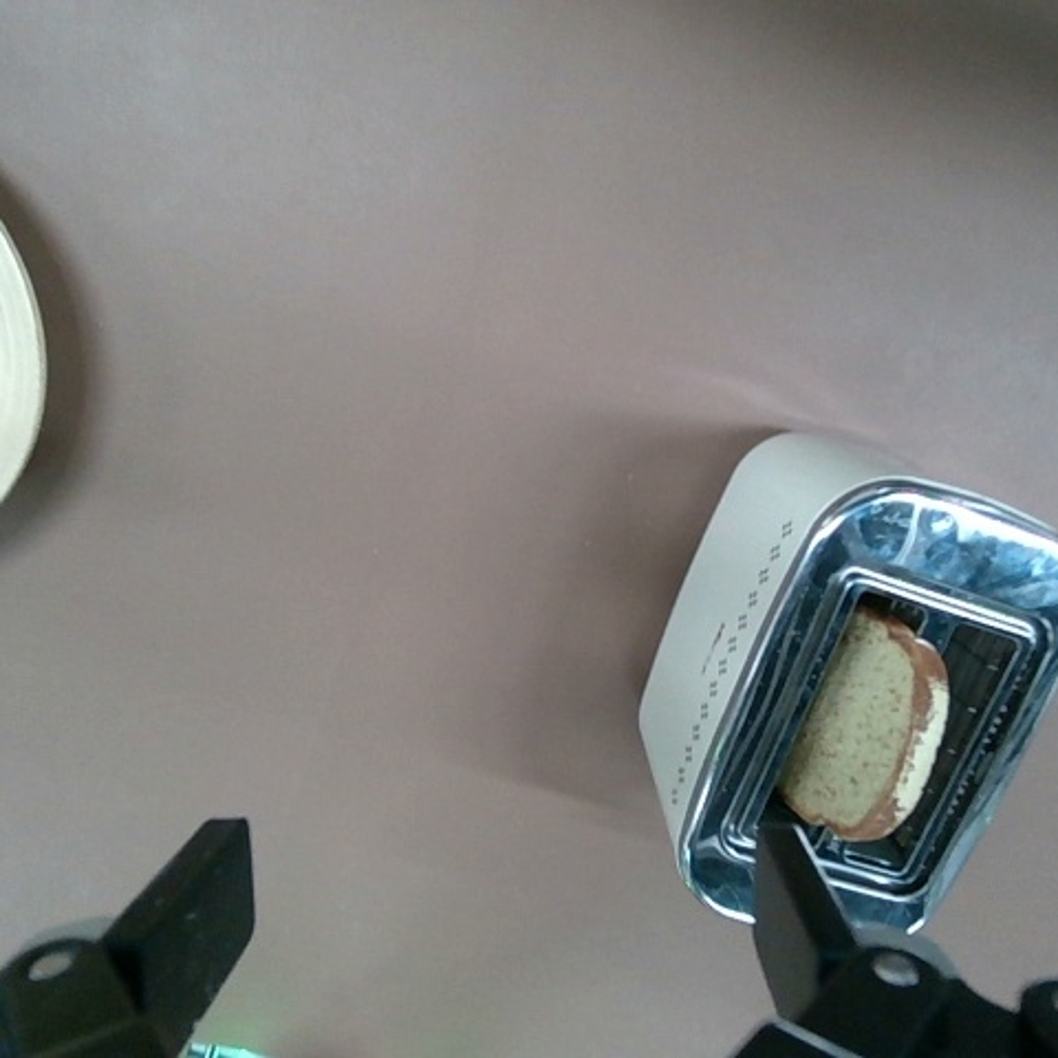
Q1. Before I pick it up, is the toaster at (818, 534) wider than 50cm? (Y/N)
A1. N

Q2. Whats the length of the bread at (858, 765)
(in centimeters) Tell me briefly.
A2. About 9.9cm.

Q3. Estimate the distance between the camera and the bread at (858, 765). (in centimeters) Tell me briefly.
A3. About 39.9cm.

Q4. Could you estimate how far the toaster at (818, 534) is from the camera (centimeters)? Tell me briefly.
A4. Estimated at 39.6cm.

